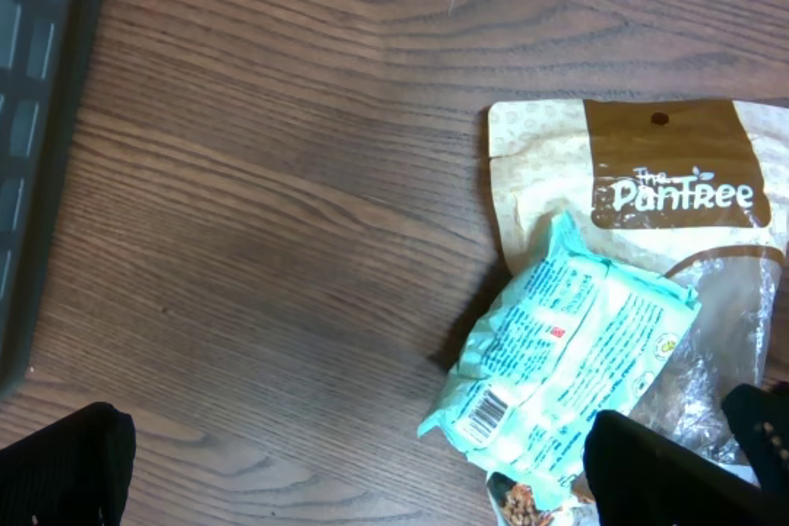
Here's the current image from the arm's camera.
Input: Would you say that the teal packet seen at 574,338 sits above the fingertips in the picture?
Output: yes
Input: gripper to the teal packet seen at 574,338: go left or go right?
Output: right
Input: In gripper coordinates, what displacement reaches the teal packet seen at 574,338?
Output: right by 0.099 m, down by 0.050 m, forward by 0.104 m
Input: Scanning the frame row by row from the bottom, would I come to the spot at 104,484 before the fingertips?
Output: yes
